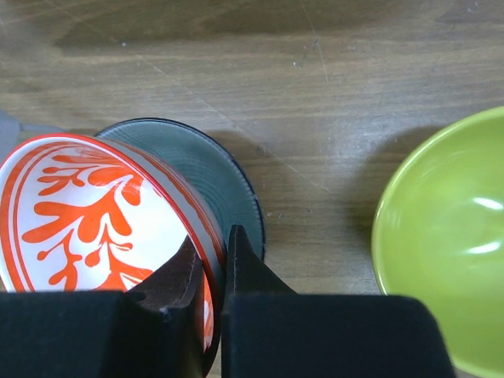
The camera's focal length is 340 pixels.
1. Looking at the image, are the gripper's fingertips to the left or to the right of the dish rack at (3, 128)?
A: right B: left
A
2. in this photo, which way does the dish rack at (3, 128) have to slide to end up at the lime-yellow bowl at (438, 234): right or left?
A: left B: right
B
3. To get the dish rack at (3, 128) onto the lime-yellow bowl at (438, 234), is the required image direction down or up?
A: down B: up
A
4. Looking at this image, if the gripper moves 4 centimeters forward, will the fingertips stop short of the dish rack at (3, 128)?
A: Yes B: No
A
